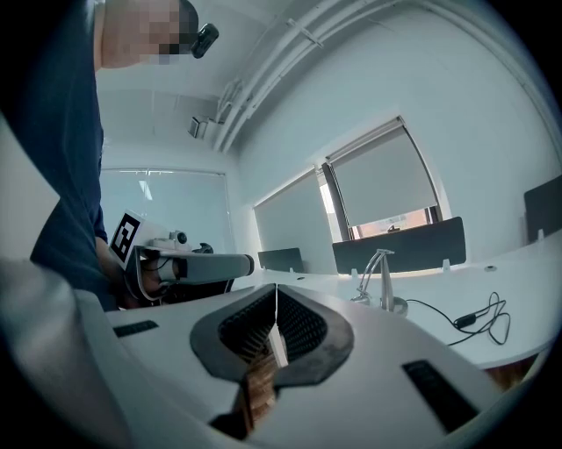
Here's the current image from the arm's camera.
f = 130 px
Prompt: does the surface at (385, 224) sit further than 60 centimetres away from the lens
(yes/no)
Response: Yes.

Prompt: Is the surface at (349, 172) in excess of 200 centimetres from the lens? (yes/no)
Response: No.

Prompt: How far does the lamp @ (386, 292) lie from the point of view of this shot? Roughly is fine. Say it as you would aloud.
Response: Thirty-six centimetres.

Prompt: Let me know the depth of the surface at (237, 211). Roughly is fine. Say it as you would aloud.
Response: Two hundred seven centimetres.

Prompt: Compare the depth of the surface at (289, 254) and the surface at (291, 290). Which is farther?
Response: The surface at (289, 254).

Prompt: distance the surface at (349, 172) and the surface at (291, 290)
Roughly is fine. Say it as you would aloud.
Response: One hundred twenty-one centimetres.

